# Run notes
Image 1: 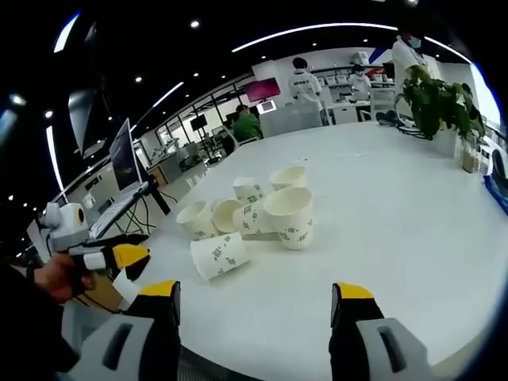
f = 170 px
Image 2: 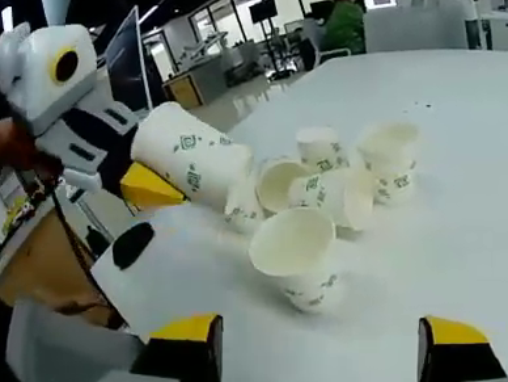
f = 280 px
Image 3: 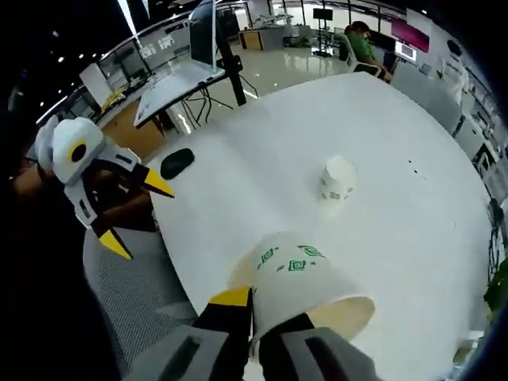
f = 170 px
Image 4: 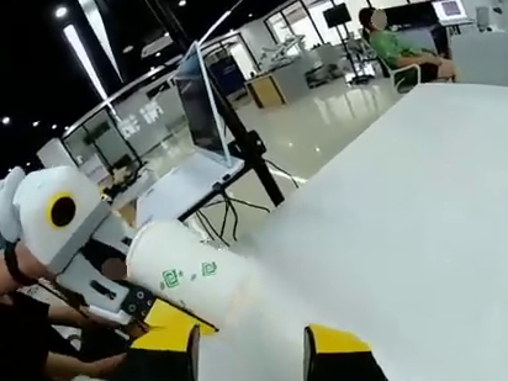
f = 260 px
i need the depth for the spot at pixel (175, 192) 58.2 centimetres
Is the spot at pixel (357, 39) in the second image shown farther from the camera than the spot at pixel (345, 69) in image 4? no
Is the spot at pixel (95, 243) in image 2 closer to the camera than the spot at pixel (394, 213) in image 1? no
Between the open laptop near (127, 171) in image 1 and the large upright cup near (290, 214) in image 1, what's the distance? 59.8 centimetres
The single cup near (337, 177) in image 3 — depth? 23.1 centimetres
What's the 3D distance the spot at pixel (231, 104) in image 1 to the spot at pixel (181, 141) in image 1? 219.8 centimetres
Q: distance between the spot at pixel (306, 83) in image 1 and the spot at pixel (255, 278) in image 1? 239.9 centimetres
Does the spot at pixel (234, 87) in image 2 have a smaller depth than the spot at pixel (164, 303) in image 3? no
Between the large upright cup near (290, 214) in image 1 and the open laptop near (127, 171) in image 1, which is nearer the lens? the large upright cup
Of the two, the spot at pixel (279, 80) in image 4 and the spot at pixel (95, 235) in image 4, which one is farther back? the spot at pixel (279, 80) in image 4
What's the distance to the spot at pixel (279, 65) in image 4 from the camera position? 473.7 centimetres
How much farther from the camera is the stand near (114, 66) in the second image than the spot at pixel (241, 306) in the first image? 43.5 centimetres
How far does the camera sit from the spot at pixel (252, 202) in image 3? 32.4 centimetres
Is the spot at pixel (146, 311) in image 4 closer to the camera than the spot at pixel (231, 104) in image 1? yes
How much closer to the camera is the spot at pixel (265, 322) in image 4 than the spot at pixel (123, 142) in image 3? 101.2 centimetres
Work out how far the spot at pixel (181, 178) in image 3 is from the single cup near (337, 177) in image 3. 34.2 centimetres
